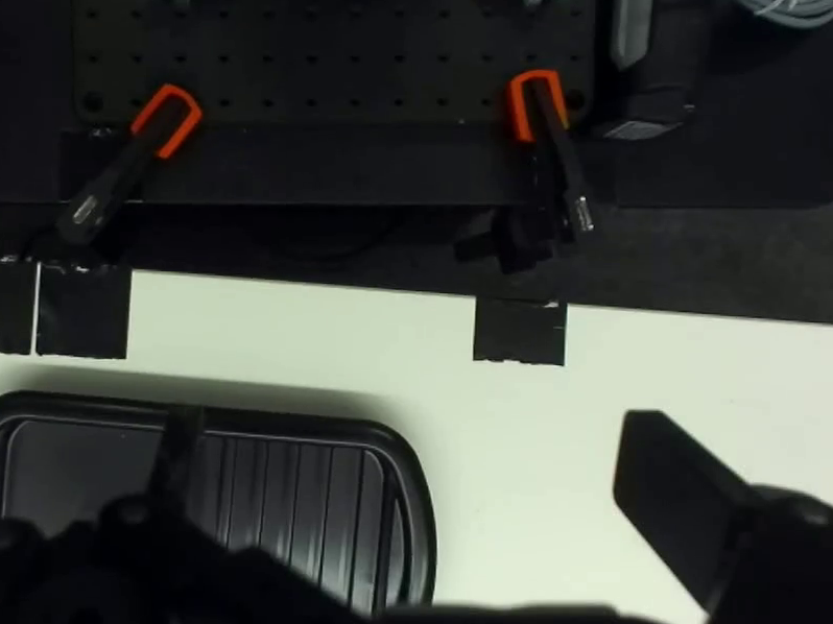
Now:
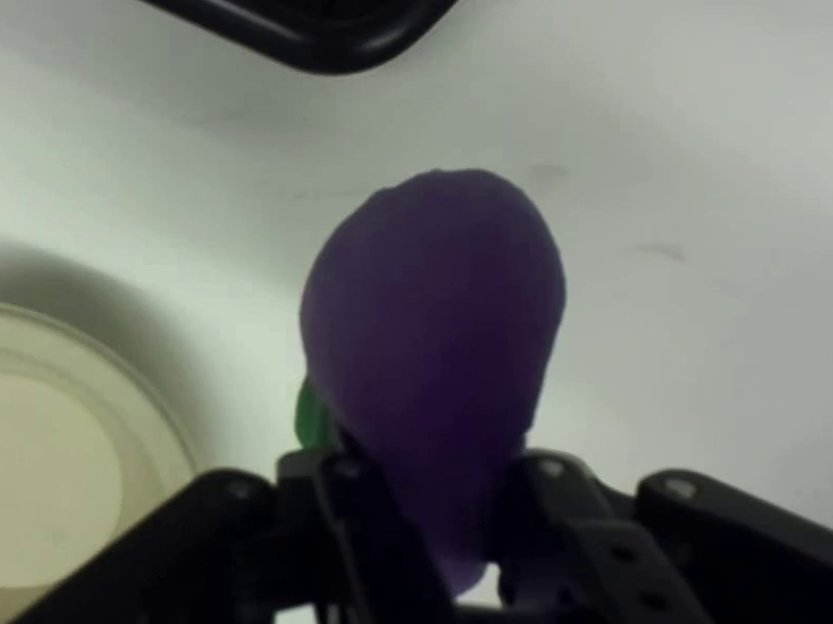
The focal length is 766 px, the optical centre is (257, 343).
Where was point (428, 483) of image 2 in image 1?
out of view
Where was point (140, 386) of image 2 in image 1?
out of view
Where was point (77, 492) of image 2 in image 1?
out of view
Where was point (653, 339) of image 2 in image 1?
out of view
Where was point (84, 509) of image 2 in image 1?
out of view
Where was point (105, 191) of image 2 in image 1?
out of view
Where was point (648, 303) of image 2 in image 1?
out of view
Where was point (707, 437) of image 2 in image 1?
out of view
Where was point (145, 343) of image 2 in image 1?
out of view
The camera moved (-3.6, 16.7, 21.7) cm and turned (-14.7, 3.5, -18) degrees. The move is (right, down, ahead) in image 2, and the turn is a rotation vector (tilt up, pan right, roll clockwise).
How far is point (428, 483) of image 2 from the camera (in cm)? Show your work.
Match in image 1: out of view, so can't triangulate
Depth by eye ≈ 13.3 cm
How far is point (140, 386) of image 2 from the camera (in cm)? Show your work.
Match in image 1: out of view, so can't triangulate
Depth by eye ≈ 24.6 cm
